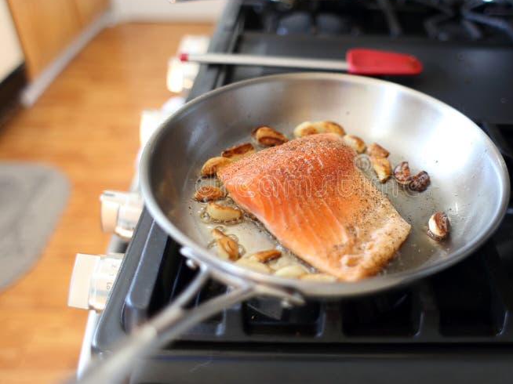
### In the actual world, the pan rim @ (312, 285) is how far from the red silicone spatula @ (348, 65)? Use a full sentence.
The direct distance between the pan rim @ (312, 285) and the red silicone spatula @ (348, 65) works out to 0.390 m.

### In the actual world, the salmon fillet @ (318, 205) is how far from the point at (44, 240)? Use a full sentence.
The direct distance between the salmon fillet @ (318, 205) and the point at (44, 240) works out to 0.627 m.

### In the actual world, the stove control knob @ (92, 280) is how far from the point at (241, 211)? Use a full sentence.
The direct distance between the stove control knob @ (92, 280) and the point at (241, 211) works out to 0.125 m.

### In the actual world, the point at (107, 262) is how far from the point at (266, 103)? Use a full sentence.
The direct distance between the point at (107, 262) and the point at (266, 103) works out to 0.227 m.

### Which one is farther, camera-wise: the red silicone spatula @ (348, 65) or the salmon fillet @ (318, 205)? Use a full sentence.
Comparing how far the red silicone spatula @ (348, 65) and the salmon fillet @ (318, 205) are from the camera, the farther is the red silicone spatula.

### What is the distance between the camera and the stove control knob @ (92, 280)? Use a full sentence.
The estimated depth of the stove control knob @ (92, 280) from the camera is 0.522 m.

